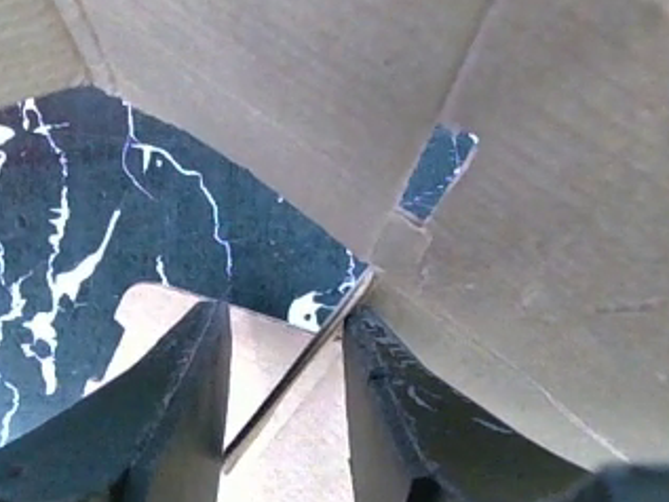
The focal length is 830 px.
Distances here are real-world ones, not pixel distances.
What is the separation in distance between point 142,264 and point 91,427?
19.2 centimetres

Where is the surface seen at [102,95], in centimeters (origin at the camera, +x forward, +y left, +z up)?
(28.9, 8.3, 5.6)

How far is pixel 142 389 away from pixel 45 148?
0.669 feet

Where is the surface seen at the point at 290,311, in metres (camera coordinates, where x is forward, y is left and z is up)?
(0.278, 0.015, -0.020)

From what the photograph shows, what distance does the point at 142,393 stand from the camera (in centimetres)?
9.9

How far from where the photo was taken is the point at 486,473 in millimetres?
76

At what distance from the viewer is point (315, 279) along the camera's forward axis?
28.1cm

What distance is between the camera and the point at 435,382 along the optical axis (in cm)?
10.4

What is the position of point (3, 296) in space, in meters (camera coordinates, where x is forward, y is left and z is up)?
(0.270, 0.111, -0.015)

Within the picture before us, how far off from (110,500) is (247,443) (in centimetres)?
19.6

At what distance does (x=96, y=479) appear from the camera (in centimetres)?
7.3

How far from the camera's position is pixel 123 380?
0.341ft

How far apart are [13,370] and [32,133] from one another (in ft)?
0.27

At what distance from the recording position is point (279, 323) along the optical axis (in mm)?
272

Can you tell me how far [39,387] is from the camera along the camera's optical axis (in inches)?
10.41

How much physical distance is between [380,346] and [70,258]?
0.18 metres

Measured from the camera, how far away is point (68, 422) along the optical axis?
0.297ft
